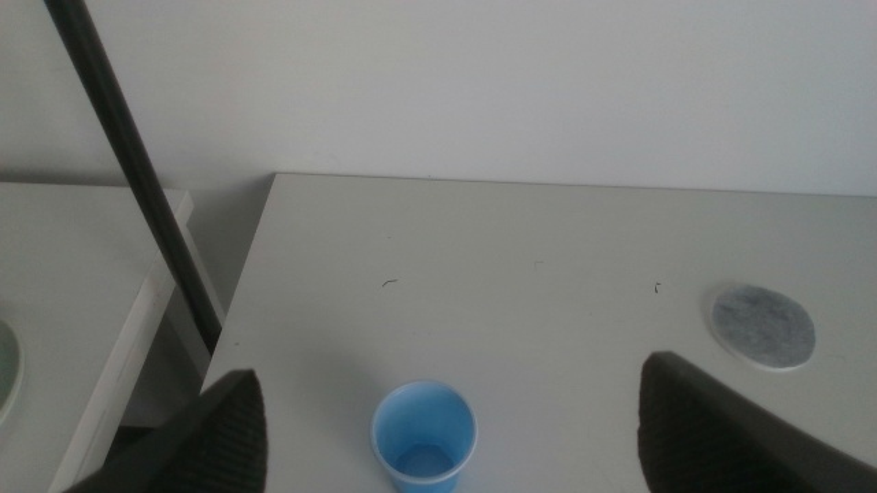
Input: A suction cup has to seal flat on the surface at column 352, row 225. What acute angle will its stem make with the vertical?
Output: 0 degrees
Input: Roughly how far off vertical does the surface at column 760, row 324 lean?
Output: 88 degrees
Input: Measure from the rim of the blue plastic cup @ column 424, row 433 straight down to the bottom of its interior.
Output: 3.0 inches
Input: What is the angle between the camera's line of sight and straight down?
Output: 43 degrees
